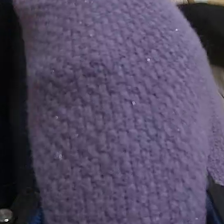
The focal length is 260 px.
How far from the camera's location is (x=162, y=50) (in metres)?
0.106

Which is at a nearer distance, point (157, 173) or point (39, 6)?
point (157, 173)

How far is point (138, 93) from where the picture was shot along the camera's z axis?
0.098 m

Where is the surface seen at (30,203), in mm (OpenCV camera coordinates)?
(-32, 36, 93)

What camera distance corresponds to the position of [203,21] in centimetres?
40.8

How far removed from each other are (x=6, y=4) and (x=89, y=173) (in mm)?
237

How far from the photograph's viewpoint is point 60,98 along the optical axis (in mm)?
98

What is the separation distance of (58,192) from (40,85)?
4.3 cm

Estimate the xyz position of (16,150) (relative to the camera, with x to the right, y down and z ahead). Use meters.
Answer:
(-0.072, 0.029, 0.183)

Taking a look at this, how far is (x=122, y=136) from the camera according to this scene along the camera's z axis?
3.63 inches

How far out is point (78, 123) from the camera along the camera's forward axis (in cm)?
9.4

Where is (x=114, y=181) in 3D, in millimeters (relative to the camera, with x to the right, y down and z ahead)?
(1, 24, 88)

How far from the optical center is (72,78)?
9.8 centimetres

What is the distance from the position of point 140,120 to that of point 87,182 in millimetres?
30

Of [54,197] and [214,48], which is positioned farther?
[214,48]

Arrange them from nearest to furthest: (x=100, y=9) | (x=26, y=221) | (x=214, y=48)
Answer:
(x=26, y=221), (x=100, y=9), (x=214, y=48)

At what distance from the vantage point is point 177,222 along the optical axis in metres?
0.086

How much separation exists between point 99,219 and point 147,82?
0.181ft

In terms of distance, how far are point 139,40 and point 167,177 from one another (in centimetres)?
5.7

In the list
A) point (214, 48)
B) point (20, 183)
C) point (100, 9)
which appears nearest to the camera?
point (100, 9)

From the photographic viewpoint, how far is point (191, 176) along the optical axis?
0.307 feet

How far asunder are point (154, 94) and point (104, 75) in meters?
0.021
